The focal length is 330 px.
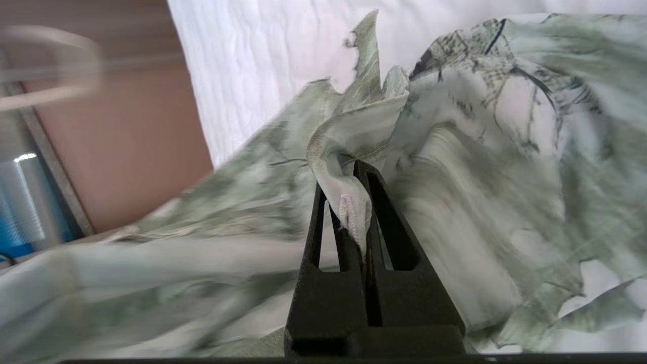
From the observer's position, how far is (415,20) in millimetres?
224

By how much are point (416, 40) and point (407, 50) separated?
0.013 m

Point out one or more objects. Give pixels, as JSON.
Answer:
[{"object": "shirt", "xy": [480, 142]}]

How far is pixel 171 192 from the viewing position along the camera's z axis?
1595 mm

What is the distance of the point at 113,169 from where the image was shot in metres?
1.437

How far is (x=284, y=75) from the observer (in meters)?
0.435

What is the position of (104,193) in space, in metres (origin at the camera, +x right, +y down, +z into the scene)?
(-0.994, 0.045, 1.453)

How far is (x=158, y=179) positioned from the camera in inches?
60.73

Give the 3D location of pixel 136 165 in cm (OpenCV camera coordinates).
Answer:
(-85.8, -8.4, 147.5)

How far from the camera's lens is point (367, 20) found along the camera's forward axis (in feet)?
0.871

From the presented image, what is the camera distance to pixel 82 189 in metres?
1.410

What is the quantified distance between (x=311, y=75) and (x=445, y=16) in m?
0.194

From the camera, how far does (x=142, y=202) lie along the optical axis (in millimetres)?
1540
